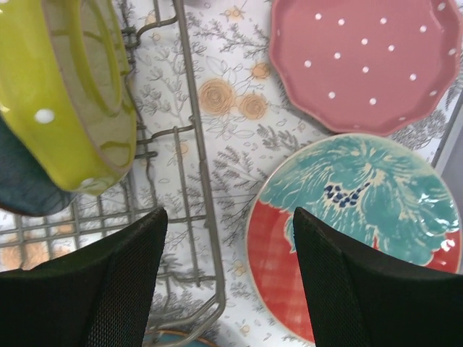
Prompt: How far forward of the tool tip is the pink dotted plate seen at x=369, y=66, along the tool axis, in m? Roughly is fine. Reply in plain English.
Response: For the fingertips to be even with the pink dotted plate seen at x=369, y=66, the arm must advance 0.20 meters.

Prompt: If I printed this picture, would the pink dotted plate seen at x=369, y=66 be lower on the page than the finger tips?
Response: No.

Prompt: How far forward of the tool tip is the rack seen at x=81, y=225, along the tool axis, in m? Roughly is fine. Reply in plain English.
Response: For the fingertips to be even with the rack seen at x=81, y=225, the arm must advance 0.07 meters.

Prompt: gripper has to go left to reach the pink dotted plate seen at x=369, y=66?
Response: No

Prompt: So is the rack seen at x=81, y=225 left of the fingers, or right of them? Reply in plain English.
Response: Relative to my fingers, the rack seen at x=81, y=225 is on my left.

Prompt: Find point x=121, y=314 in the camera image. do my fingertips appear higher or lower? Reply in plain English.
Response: In the camera image, the fingertips appear higher than point x=121, y=314.

